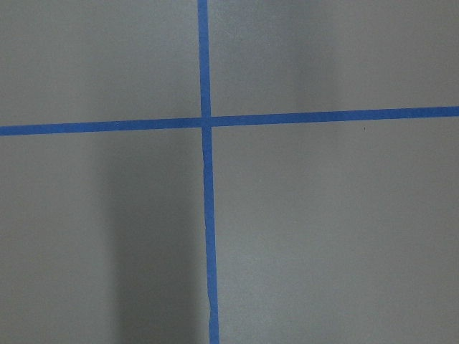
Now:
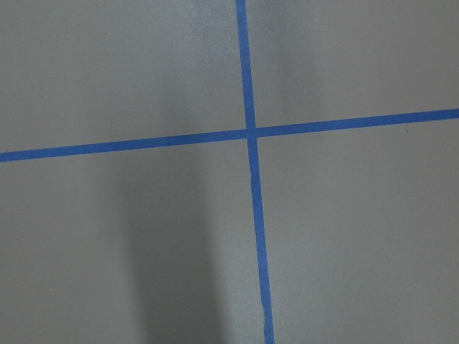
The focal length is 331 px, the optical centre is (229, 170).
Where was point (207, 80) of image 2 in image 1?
[164, 65]
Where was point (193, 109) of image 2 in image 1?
[149, 94]
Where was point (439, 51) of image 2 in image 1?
[402, 47]
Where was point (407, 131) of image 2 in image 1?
[365, 128]
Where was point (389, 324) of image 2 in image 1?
[335, 324]
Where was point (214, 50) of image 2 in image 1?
[173, 34]
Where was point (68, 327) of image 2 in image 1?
[12, 310]
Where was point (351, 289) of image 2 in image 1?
[300, 286]
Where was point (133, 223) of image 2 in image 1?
[81, 208]
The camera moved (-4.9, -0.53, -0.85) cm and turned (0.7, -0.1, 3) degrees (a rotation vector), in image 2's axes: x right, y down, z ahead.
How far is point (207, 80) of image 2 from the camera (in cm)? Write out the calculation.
Match in image 1: (164, 65)
Lens distortion: small
With the camera's turn undone = (164, 65) rotated by (-0.7, 0.1, -3) degrees = (160, 73)
Disparity in x = 160 - 207 = -47 px
Pixels from centre = 160 - 229 = -69 px
Depth = (focal length * move right - pixels from centre * move ahead) / disparity = (331 * (-4.9) - (-69) * (-0.85)) / (-47) = (-1621.9 - 58.65) / (-47) = -1680.55 / (-47) = 35.8 cm
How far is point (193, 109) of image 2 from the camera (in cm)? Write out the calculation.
Match in image 1: (149, 94)
Lens distortion: small
With the camera's turn undone = (149, 94) rotated by (-0.7, 0.1, -3) degrees = (146, 103)
Disparity in x = 146 - 193 = -47 px
Pixels from centre = 146 - 229 = -83 px
Depth = (focal length * move right - pixels from centre * move ahead) / disparity = (331 * (-4.9) - (-83) * (-0.85)) / (-47) = (-1621.9 - 70.55) / (-47) = -1692.45 / (-47) = 36.0 cm
